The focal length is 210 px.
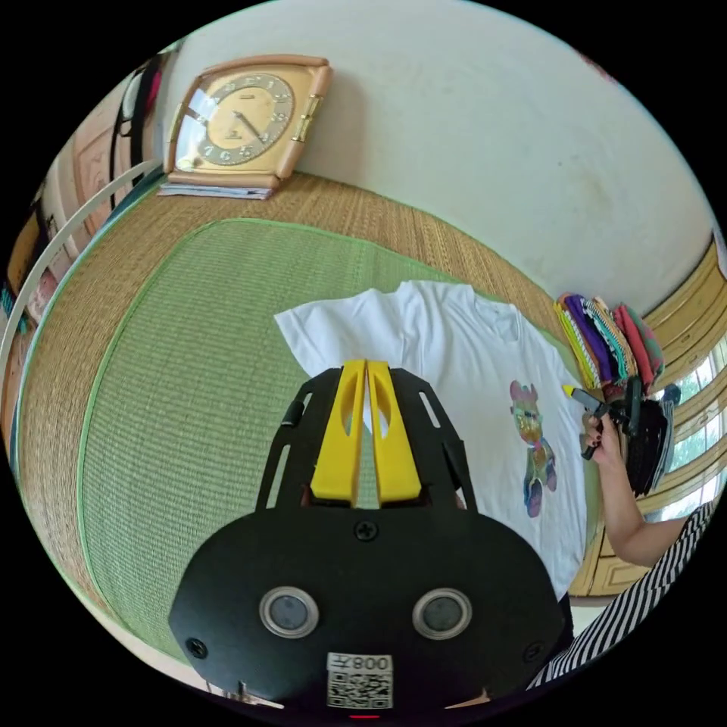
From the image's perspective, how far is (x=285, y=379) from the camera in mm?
206

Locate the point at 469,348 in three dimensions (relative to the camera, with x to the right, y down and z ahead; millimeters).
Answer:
(161, -33, 313)

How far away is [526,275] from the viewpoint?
0.602 m

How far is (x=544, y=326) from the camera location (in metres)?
0.503

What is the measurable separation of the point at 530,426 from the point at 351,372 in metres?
0.365

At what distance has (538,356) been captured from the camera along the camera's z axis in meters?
0.404

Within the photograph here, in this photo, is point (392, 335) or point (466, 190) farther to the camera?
point (466, 190)

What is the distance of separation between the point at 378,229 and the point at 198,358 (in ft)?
1.236

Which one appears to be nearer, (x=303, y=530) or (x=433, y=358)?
(x=303, y=530)

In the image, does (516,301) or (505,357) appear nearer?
(505,357)

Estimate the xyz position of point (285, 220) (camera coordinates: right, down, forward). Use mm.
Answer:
(-142, -256, 298)

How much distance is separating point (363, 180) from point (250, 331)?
491mm

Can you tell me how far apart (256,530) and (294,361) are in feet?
0.610

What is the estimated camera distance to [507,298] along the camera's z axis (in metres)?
0.452

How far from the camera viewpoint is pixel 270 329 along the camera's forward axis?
0.220 m

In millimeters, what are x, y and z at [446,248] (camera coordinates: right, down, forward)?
(182, -280, 429)

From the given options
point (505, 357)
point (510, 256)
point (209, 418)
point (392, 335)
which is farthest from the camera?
point (510, 256)

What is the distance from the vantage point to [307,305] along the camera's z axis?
24.7 centimetres

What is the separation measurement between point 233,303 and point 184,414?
5.35 inches

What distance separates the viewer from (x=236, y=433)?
17.1 centimetres

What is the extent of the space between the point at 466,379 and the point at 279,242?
1.124 feet

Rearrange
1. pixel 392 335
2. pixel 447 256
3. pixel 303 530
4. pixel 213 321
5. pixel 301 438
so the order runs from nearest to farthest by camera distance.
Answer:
pixel 303 530, pixel 301 438, pixel 213 321, pixel 392 335, pixel 447 256

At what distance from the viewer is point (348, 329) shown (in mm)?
251
